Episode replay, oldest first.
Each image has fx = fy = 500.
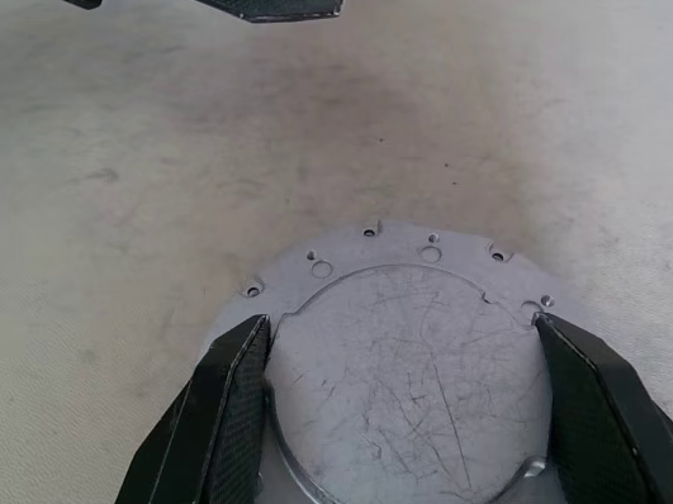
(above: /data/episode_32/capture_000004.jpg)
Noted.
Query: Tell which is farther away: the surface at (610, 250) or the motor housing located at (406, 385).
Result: surface at (610, 250)
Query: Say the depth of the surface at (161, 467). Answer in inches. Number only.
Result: 2.6
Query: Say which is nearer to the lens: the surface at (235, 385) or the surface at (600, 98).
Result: surface at (235, 385)
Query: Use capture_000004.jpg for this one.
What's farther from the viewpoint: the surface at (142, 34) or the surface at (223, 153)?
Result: surface at (142, 34)
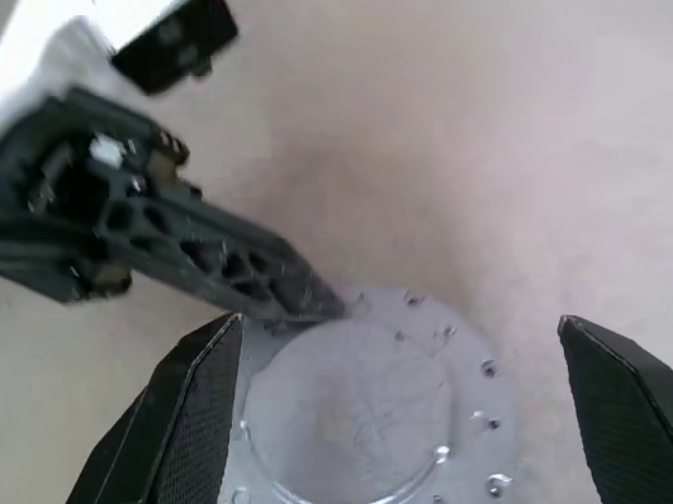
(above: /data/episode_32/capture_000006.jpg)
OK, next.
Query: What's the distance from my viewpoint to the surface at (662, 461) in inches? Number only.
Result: 2.6
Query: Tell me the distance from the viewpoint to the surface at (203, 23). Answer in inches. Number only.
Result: 6.1
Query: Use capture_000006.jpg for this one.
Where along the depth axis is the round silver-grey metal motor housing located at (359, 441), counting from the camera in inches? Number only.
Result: 5.5
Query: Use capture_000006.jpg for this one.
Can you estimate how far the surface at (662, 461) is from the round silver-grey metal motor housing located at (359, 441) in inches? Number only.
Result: 3.4
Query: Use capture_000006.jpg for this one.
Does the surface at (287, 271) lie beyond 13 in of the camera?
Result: no
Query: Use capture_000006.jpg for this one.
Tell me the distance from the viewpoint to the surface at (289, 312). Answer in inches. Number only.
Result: 5.9
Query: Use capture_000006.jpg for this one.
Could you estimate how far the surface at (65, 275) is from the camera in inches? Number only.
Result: 5.1
